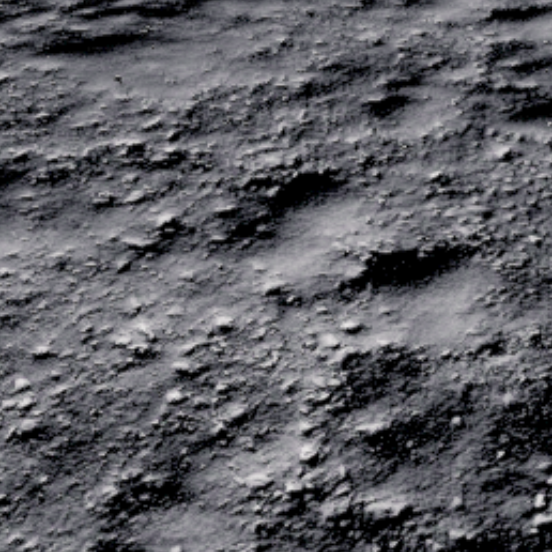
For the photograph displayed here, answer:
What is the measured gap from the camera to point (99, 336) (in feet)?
11.7

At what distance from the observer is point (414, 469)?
9.03 ft

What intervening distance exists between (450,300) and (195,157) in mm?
2220

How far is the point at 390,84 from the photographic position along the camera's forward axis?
571 centimetres

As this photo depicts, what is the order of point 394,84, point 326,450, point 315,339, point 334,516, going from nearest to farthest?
point 334,516 < point 326,450 < point 315,339 < point 394,84

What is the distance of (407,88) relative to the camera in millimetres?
5637

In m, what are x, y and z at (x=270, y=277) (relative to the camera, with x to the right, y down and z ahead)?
(-0.01, 0.03, 3.86)

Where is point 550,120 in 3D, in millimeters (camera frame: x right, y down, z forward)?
(2041, -1117, 5078)

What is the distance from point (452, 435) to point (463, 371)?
1.32ft

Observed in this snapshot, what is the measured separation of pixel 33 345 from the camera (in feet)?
11.7

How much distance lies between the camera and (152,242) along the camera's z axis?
420 centimetres

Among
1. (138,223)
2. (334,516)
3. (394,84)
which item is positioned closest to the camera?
(334,516)

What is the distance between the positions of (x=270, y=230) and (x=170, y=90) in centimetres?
215

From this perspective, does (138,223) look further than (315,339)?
Yes

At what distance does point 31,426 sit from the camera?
314 centimetres

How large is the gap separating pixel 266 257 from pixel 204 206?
692 mm

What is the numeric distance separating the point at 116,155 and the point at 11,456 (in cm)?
261

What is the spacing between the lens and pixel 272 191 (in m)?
4.56

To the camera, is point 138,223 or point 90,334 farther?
point 138,223

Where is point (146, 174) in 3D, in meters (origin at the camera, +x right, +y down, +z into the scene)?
(-0.84, -0.64, 4.84)

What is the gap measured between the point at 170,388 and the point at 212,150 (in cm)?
226

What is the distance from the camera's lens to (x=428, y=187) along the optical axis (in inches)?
176
